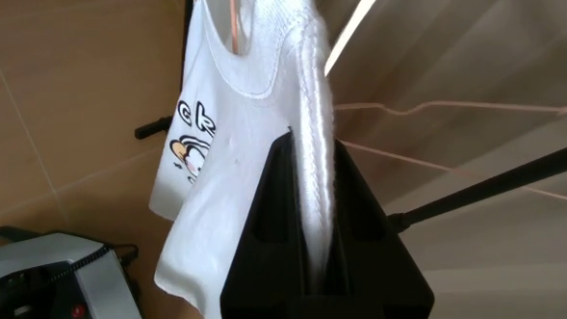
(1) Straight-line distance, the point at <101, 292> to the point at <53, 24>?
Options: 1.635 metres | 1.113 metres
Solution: 1.113 metres
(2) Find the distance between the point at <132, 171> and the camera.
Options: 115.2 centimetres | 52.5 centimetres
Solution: 115.2 centimetres
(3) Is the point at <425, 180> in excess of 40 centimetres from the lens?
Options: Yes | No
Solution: Yes
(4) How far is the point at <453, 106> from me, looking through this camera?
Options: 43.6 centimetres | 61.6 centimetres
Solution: 61.6 centimetres
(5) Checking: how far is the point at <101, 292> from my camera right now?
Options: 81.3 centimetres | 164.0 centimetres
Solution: 81.3 centimetres
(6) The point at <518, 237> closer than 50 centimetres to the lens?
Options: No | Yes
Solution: No
